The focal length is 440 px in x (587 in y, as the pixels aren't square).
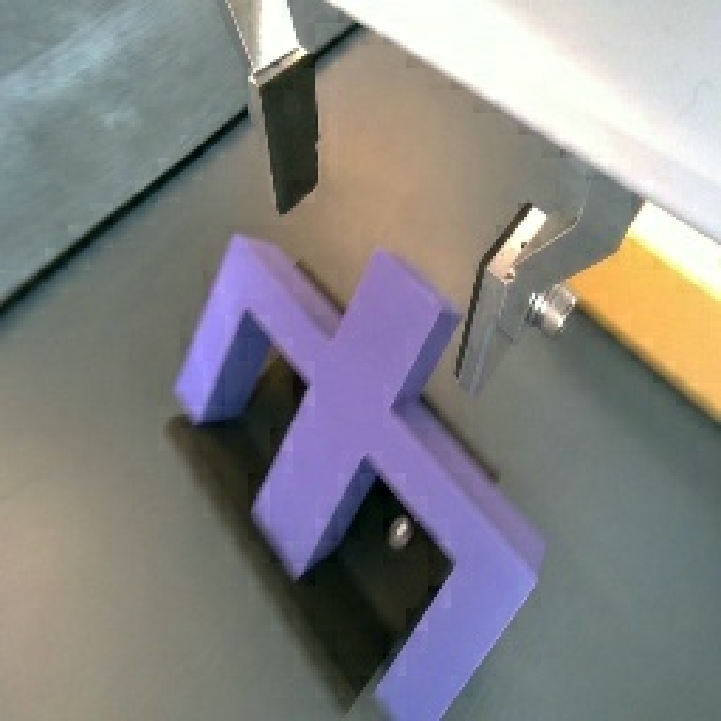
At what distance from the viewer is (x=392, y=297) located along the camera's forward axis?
0.157 m

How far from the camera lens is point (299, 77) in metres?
0.142

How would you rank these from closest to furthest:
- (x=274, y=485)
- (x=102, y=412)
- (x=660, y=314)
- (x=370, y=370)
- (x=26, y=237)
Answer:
(x=370, y=370)
(x=274, y=485)
(x=660, y=314)
(x=102, y=412)
(x=26, y=237)

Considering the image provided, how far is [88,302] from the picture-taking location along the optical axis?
0.902 ft

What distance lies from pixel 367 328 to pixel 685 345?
0.562 feet

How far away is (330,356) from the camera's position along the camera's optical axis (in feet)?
0.558

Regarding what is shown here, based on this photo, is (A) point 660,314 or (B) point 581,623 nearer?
(B) point 581,623

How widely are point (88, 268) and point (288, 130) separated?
8.01 inches

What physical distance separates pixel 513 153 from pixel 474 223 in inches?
2.35

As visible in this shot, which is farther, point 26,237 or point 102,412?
point 26,237

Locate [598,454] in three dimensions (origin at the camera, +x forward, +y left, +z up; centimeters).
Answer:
(22.4, -12.6, -3.7)

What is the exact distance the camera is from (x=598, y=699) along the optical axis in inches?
7.26

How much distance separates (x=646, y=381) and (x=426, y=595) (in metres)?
0.152

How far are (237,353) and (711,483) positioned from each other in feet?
0.776

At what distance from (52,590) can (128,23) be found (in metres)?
0.264

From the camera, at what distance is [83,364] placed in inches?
10.16

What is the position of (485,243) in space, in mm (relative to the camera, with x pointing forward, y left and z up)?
(279, -85, 56)

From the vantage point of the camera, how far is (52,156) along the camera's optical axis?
0.275 m

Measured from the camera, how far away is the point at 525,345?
25.0cm

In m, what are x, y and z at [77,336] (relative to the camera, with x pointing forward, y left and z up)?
(0.266, 0.168, 0.011)

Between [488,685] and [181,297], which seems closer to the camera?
[488,685]

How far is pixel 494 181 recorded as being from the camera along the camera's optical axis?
29.9 centimetres

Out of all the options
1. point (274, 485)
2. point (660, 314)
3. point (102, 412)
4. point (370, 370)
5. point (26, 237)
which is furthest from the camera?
point (26, 237)
